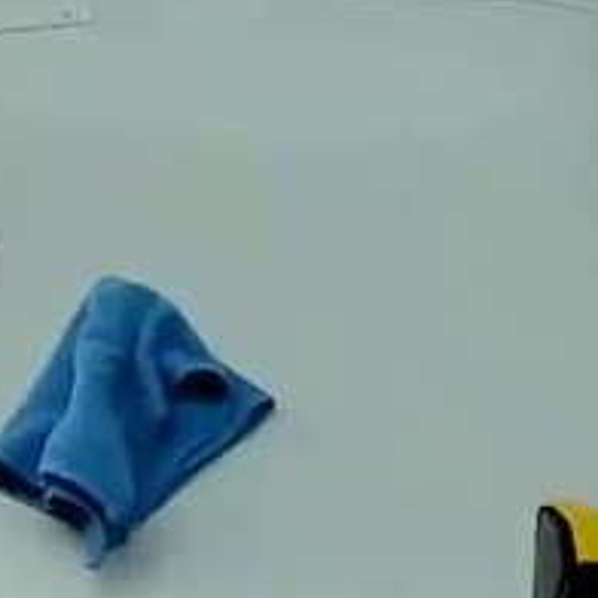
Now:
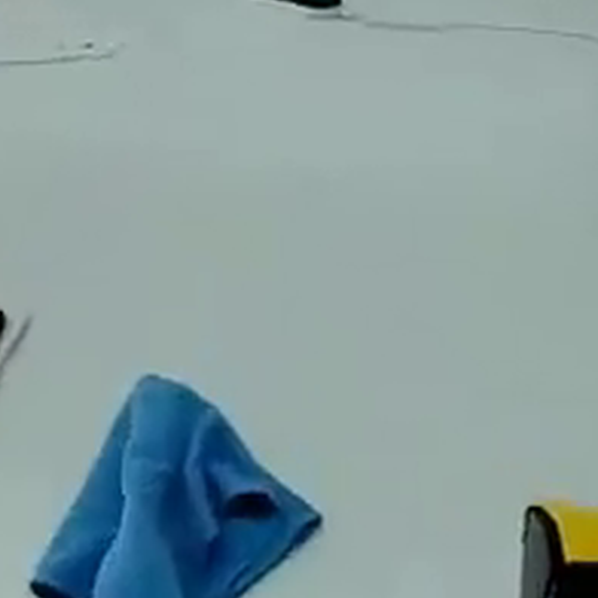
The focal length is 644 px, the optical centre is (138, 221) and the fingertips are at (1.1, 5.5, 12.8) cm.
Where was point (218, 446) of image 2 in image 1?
[170, 335]
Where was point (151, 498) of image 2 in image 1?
[101, 379]
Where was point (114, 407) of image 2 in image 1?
[73, 307]
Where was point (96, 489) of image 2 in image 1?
[50, 377]
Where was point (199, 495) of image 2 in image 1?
[150, 377]
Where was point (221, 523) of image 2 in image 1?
[171, 403]
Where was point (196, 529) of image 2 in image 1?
[146, 407]
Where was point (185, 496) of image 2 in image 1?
[137, 377]
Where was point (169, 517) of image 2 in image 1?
[120, 396]
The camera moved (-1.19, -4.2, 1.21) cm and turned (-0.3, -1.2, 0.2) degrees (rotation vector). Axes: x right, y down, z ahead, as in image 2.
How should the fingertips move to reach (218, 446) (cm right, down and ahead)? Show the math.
Same point in image 1: (170, 335)
Lens distortion: too large to triangulate
Depth by eye ≈ 23.0 cm
Right of the camera ≈ 3.0 cm
Down from the camera ≈ 8.5 cm
From the fingertips = (right, down, depth) - fingertips = (3.0, 8.5, 23.0) - (1.1, 5.5, 12.8) = (1.9, 3.0, 10.2) cm
Between the fingers? no
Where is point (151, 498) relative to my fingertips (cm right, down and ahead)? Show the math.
Same point in image 1: (101, 379)
Lens distortion: too large to triangulate
Depth by eye ≈ 20.7 cm
Right of the camera ≈ 0.4 cm
Down from the camera ≈ 9.5 cm
From the fingertips = (right, down, depth) - fingertips = (0.4, 9.5, 20.7) - (1.1, 5.5, 12.8) = (-0.7, 4.0, 7.9) cm
Between the fingers? no
